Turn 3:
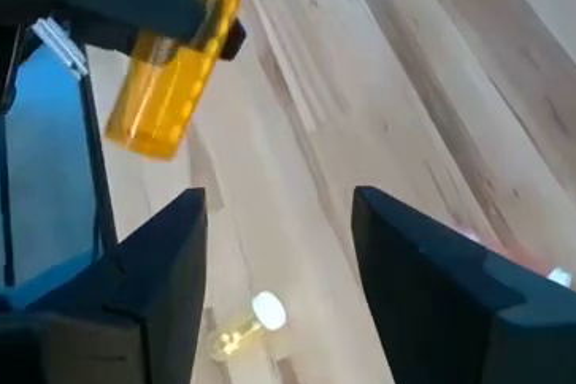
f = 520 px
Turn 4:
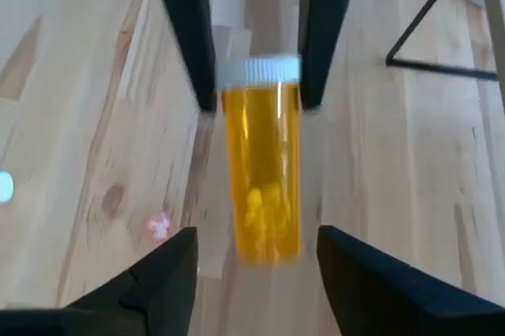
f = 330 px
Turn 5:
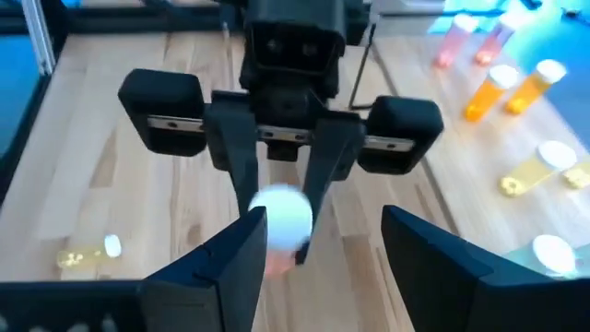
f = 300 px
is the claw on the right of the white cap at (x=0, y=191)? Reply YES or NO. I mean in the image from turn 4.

YES.

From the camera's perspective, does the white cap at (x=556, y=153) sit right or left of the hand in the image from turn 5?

Right.

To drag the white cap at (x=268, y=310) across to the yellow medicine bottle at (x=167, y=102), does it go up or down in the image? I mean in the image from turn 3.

Up.

